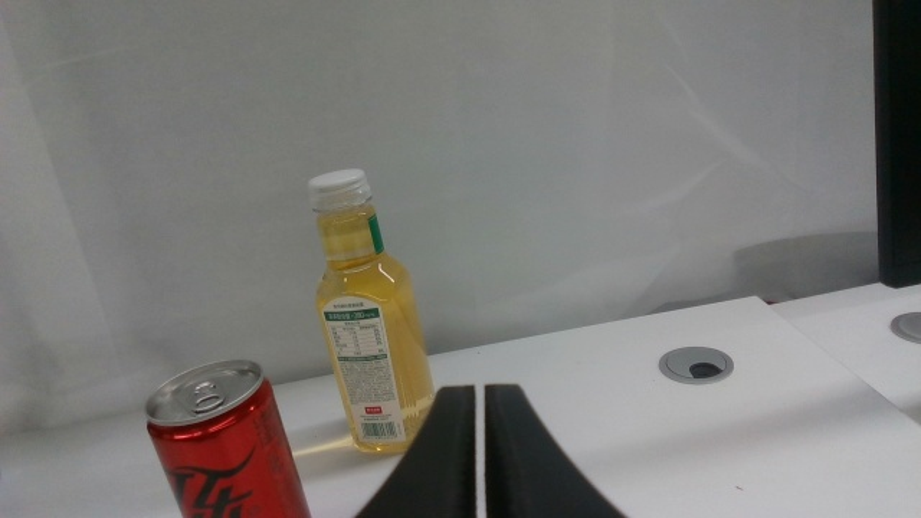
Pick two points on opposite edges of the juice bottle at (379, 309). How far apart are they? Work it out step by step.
Physical span ≈ 6.6 cm
Edges: (321, 323), (413, 301)
Span in the image = √((413 − 321)² + (323 − 301)²) = 95 px
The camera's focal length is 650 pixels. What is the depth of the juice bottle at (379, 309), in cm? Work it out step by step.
Depth = focal length × physical span / span in the image = 650 × 6.6 / 95 = 45.2 cm
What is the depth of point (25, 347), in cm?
58.4
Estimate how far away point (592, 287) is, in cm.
63.8
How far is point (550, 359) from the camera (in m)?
0.569
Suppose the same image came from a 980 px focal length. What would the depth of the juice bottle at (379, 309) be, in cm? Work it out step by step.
Depth = focal length × physical span / span in the image = 980 × 6.6 / 95 = 68.1 cm
